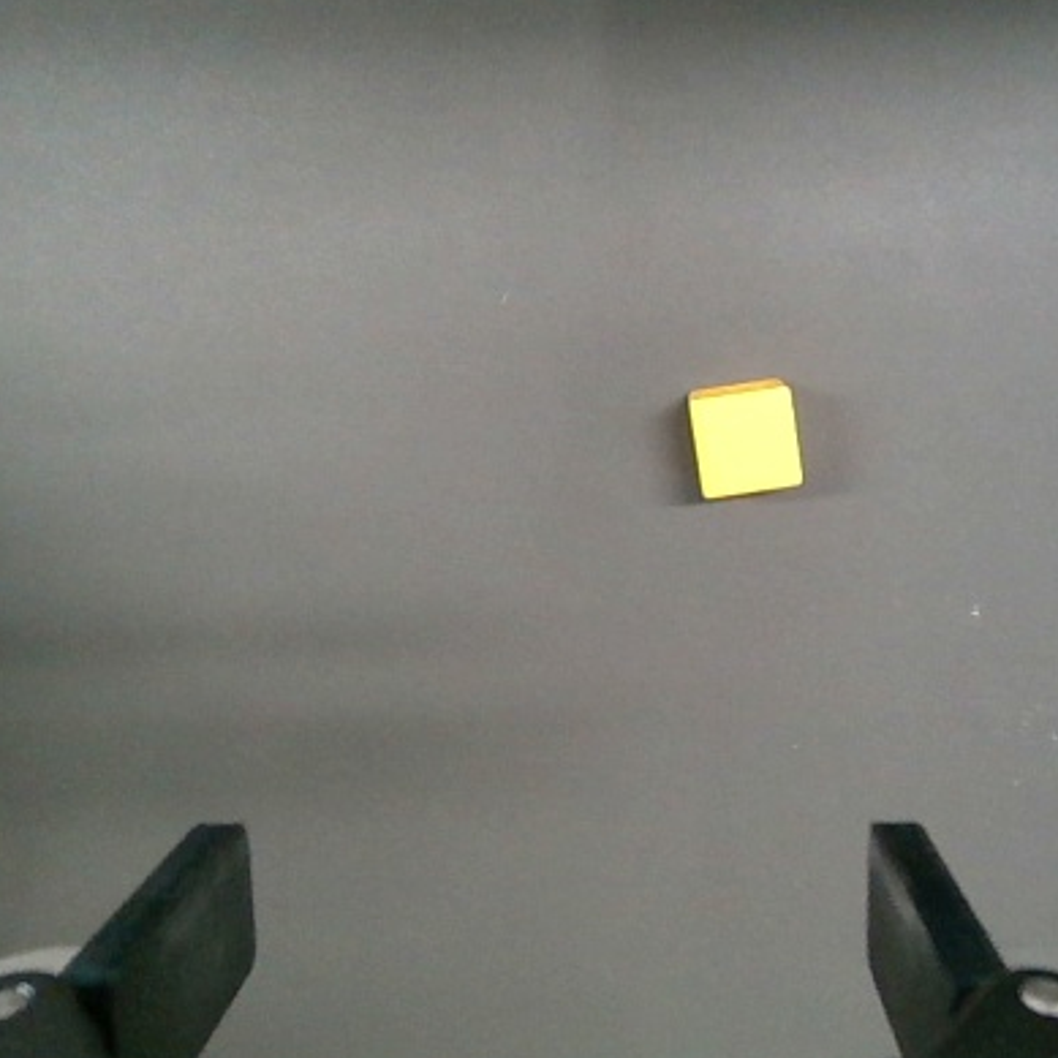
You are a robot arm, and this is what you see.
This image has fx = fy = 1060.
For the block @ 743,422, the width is 51 millimeters.
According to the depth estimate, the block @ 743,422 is 520 millimeters from the camera.
